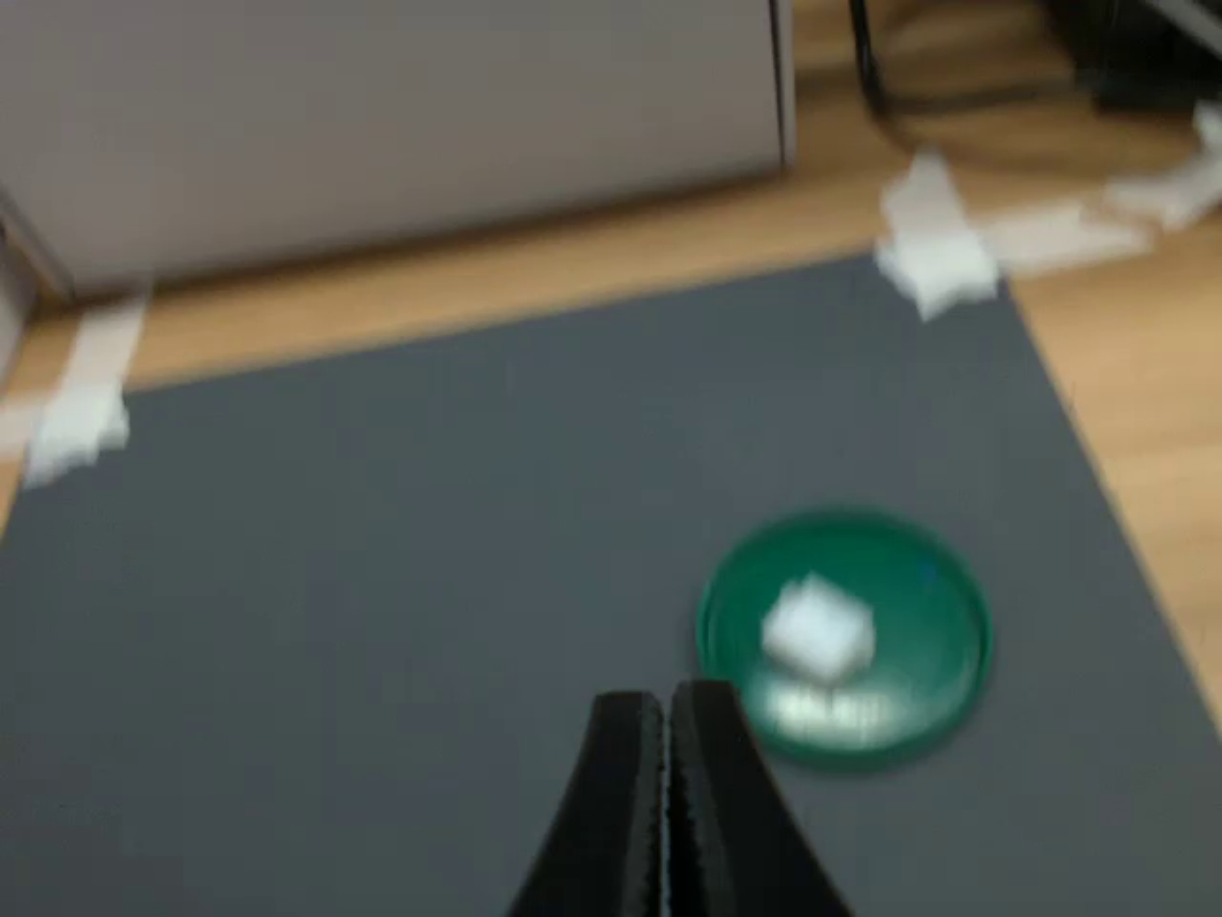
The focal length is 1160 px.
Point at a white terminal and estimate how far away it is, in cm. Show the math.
Position in the image: (820, 629)
Edge pixels: (773, 605), (870, 662)
Size in the image = √((870 - 773)² + (662 - 605)²) = 113 px
True size ≈ 3.2 cm
Depth = focal length × true size / size in the image = 1160 × 3.2 / 113 = 32.8 cm
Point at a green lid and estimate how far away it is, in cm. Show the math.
Position in the image: (930, 597)
Edge pixels: (759, 531), (936, 740)
Size in the image = √((936 - 759)² + (740 - 531)²) = 274 px
True size ≈ 8.3 cm
Depth = focal length × true size / size in the image = 1160 × 8.3 / 274 = 35.1 cm
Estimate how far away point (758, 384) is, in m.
0.415
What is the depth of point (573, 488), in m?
0.401
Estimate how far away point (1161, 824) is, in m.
0.293
